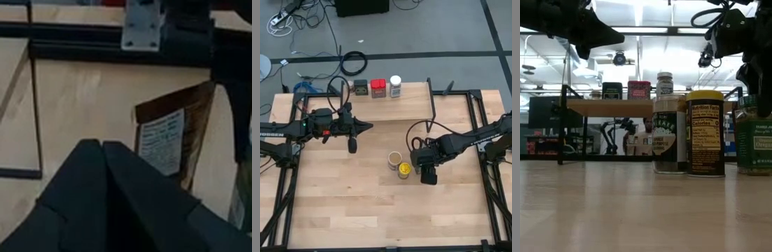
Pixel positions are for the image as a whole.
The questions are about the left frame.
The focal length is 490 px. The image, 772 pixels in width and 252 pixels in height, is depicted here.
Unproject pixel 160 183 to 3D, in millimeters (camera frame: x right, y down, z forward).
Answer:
(5, 9, 85)

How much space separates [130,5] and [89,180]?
684 millimetres

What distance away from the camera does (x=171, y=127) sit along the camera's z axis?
0.383m

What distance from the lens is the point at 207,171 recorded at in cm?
48.8

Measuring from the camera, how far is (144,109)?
1.166ft

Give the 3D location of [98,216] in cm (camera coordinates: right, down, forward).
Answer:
(-0.4, 1.3, 7.2)

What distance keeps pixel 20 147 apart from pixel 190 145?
0.604 ft

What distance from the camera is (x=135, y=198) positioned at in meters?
0.080

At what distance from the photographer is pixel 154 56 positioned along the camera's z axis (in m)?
0.641

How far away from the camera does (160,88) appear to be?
0.604 m

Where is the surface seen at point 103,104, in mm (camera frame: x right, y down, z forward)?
(-28, -25, 568)

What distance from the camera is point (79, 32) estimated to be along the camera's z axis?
67.4cm

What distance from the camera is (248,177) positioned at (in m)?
0.362

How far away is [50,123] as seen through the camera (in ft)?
1.759

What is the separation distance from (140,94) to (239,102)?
0.829ft
